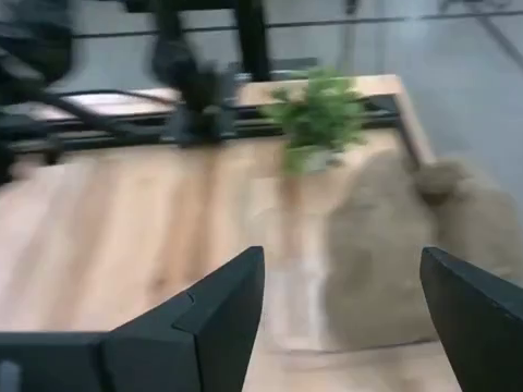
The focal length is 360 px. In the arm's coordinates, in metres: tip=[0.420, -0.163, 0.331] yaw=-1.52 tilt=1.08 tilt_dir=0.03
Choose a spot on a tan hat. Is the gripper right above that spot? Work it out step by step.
Tan hat: pixel (397, 250)
Going straight down, the gripper lands: below the image
Gap right in the image ≈ 0.123 m
Gap up in the image ≈ 0.216 m
Image right, in the arm's axes = (cos(yaw), sin(yaw)) = (cos(-1.52), sin(-1.52)) = (0.051, -0.999)
Image up, in the arm's axes = (-sin(yaw), cos(yaw)) = (0.999, 0.051)
Move = gap right × image right + gap up × image up = 0.123 × (0.051, -0.999) + 0.216 × (0.999, 0.051) = (0.222, -0.112) m
Target = tip + move = (0.420, -0.163) + (0.222, -0.112) = (0.642, -0.275) m
Length of the move = √(0.222² + (-0.112)²) = 0.249 m
Lined up (within 0.02 m)? 0.249 ≥ 0.02, so no
